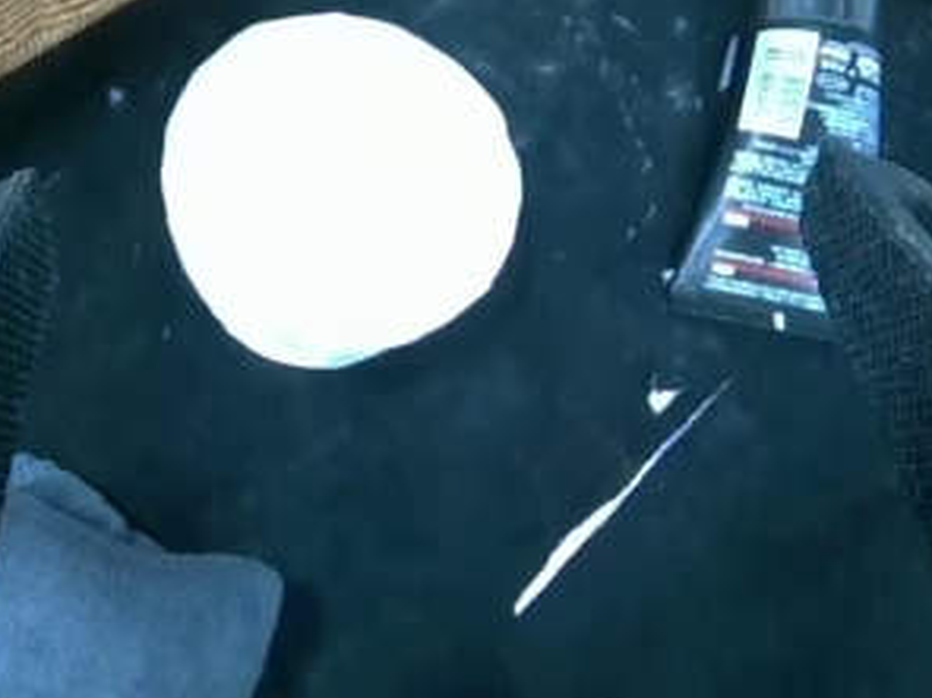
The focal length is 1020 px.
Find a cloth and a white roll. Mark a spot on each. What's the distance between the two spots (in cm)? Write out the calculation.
Cloth: at (121, 626), depth: about 23.4 cm
White roll: at (339, 165), depth: about 29.3 cm
Gap across the image: about 12.0 cm
Depth gap = 29.3 - 23.4 = 5.9 cm
Straight-line distance = sqrt(gap across the image^2 + depth gap^2) = sqrt(12.0^2 + 5.9^2) = 13.4 cm
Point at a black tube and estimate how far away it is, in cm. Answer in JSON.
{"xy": [810, 71], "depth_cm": 33.7}
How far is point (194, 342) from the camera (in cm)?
30.6
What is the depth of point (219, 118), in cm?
28.9
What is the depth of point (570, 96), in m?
0.362
